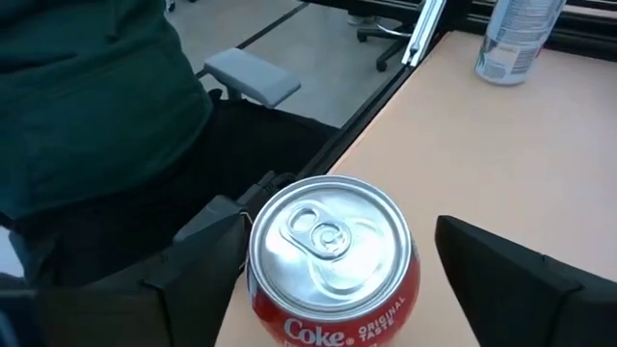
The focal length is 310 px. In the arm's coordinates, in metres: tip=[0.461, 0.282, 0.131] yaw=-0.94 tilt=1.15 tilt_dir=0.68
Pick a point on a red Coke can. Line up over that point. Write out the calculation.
Red Coke can: pixel (333, 260)
Where the gripper would land: (342, 227)
Offset right in the image ≈ -0.004 m
Offset up in the image ≈ -0.014 m
Image right, in the arm's axes = (cos(yaw), sin(yaw)) = (cos(-0.94), sin(-0.94)) = (0.590, -0.808)
Image up, in the arm's axes = (-sin(yaw), cos(yaw)) = (0.808, 0.590)
Move = offset right * image right + offset up * image up = -0.004 * (0.590, -0.808) + (-0.014) * (0.808, 0.590) = (-0.014, -0.005) m
Target = tip + move = (0.461, 0.282) + (-0.014, -0.005) = (0.447, 0.277) m
Length of the move = sqrt((-0.014)^2 + (-0.005)^2) = 0.015 m
Lined up already (within 0.02 m)? 0.015 < 0.02, so yes
